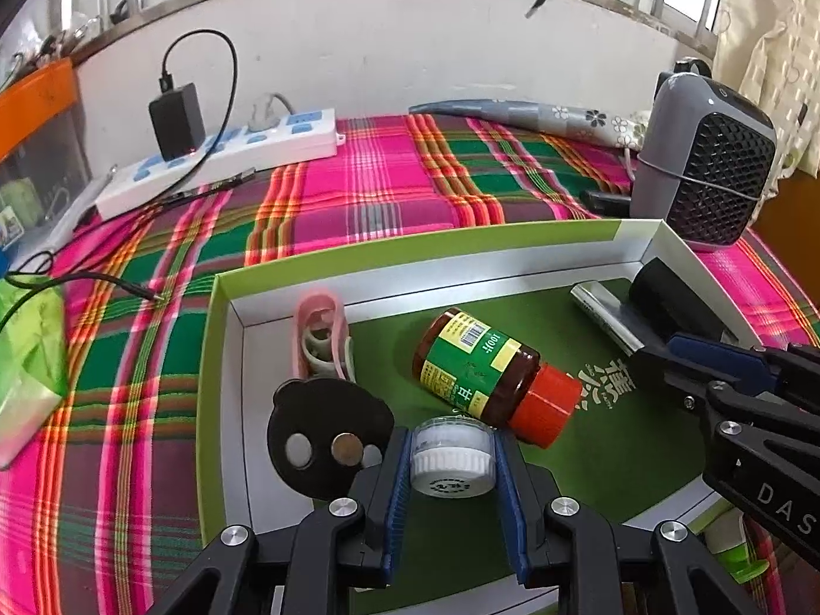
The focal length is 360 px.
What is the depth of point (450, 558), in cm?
10.5
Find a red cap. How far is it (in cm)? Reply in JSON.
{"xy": [547, 406], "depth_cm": 11.5}
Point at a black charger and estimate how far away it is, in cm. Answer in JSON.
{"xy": [178, 122], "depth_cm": 20.7}
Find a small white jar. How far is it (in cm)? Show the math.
Pixel: (451, 465)
Endpoints: (411, 457), (494, 457)
Size in pixels = 494 − 411 = 83 px
True size ≈ 2.5 cm
Depth = focal length × true size ÷ size in pixels = 360 × 2.5 ÷ 83 = 10.8 cm
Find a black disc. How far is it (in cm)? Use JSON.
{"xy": [327, 445], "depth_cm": 10.4}
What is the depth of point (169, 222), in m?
0.212
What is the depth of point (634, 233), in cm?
18.6
